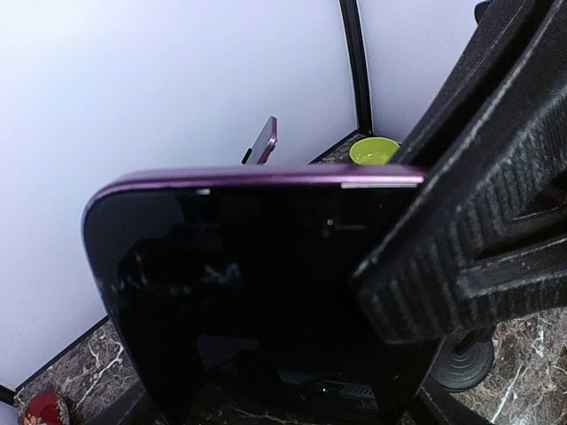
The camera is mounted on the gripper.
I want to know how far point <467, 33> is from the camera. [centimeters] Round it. About 44cm from the camera.
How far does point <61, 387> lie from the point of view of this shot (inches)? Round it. The camera is 17in from point <61, 387>.
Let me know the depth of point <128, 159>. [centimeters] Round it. The camera is 48cm from point <128, 159>.
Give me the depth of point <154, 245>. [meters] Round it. The depth is 0.05m.
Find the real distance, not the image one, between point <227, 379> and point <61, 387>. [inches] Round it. Looks like 25in.
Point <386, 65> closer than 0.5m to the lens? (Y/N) N.
